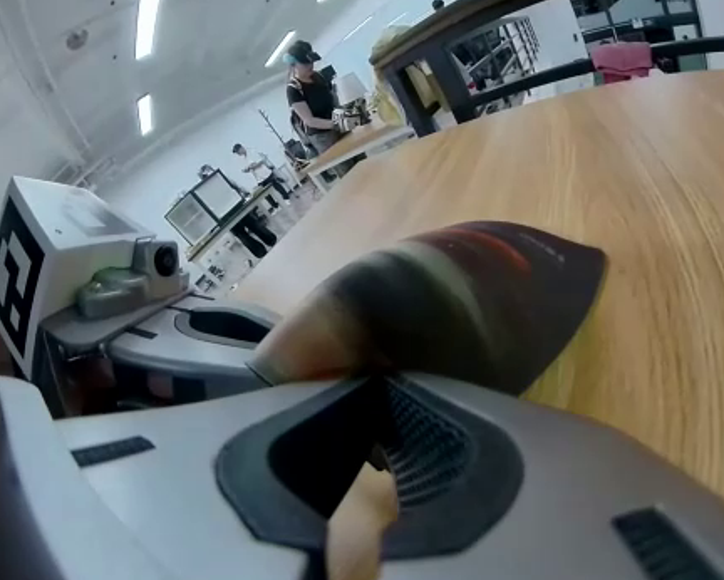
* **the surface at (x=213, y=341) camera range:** 10.7 centimeters.
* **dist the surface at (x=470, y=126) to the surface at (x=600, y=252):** 44.2 centimeters.
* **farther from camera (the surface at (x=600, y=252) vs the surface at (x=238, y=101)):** The surface at (x=238, y=101).
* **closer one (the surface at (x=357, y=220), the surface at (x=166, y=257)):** The surface at (x=166, y=257).
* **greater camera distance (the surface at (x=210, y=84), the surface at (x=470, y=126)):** The surface at (x=210, y=84).
